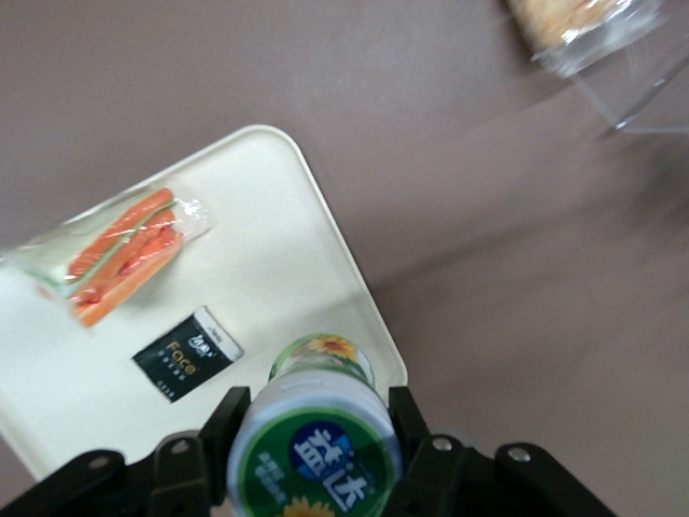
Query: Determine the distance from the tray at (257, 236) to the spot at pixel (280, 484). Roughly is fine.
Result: That's roughly 248 mm.
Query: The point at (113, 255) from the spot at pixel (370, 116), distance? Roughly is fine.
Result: About 213 mm.
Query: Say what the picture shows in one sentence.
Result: A black gripper is around a white and green container beside a white tray that holds a wrapped food item and a small black packet.
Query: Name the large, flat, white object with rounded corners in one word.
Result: Tray
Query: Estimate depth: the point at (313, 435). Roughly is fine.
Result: Depth: 122 mm.
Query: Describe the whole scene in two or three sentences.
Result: A white tray with rounded corners rests on a brownish-grey surface, holding a clear-wrapped orange and green food item and a small black packet with a white end. At the bottom, black gripper jaws are on either side of a white container with a green label featuring a yellow flower. Another item in clear wrapping and part of a clear plastic object are at the top right.
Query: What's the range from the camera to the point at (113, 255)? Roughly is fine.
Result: 283 mm or so.
